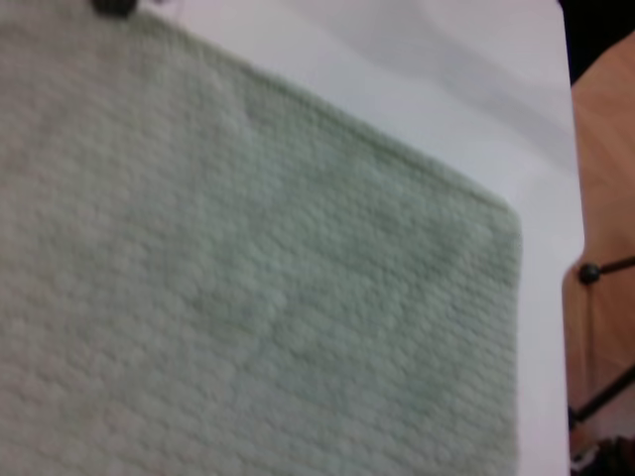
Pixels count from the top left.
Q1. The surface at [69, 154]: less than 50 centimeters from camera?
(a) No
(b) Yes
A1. (b)

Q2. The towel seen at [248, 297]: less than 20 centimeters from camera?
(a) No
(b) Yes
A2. (a)

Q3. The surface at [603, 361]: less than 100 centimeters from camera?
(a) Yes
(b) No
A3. (b)

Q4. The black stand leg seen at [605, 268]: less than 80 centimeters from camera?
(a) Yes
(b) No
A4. (b)

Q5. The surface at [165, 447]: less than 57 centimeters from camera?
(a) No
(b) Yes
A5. (b)

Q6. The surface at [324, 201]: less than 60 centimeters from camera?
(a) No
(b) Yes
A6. (b)

